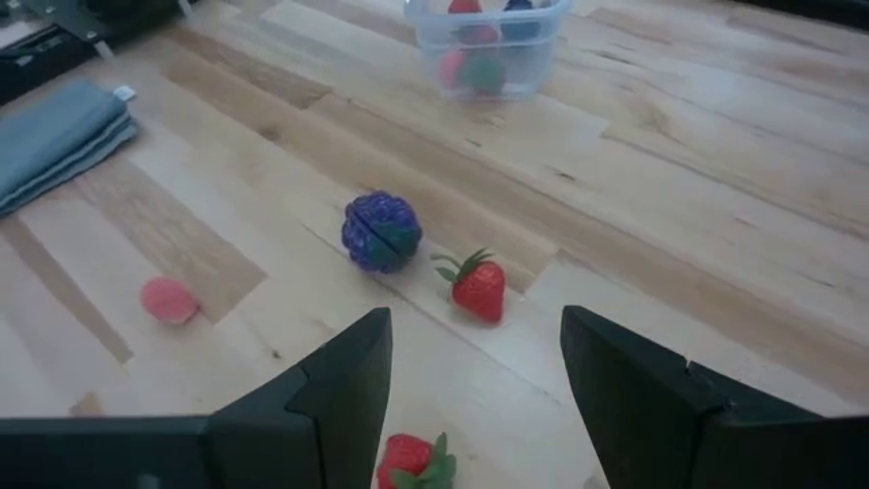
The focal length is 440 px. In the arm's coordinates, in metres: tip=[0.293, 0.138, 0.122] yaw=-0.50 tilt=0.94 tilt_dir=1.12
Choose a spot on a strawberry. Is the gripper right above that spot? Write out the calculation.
Strawberry: pixel (478, 288)
Where the gripper would land: (476, 433)
Gap right in the picture ~ 0.004 m
Gap up in the picture ~ 0.074 m
Picture right, in the arm's axes = (cos(yaw), sin(yaw)) = (cos(-0.50), sin(-0.50)) = (0.878, -0.479)
Picture up, in the arm's axes = (-sin(yaw), cos(yaw)) = (0.479, 0.878)
Move = gap right * picture right + gap up * picture up = 0.004 * (0.878, -0.479) + 0.074 * (0.479, 0.878) = (0.039, 0.063) m
New position = tip + move = (0.293, 0.138) + (0.039, 0.063) = (0.332, 0.201) m
Length of the move = sqrt(0.039**2 + 0.063**2) = 0.074 m
Lined up (within 0.02 m)? 0.074 >= 0.02, so no
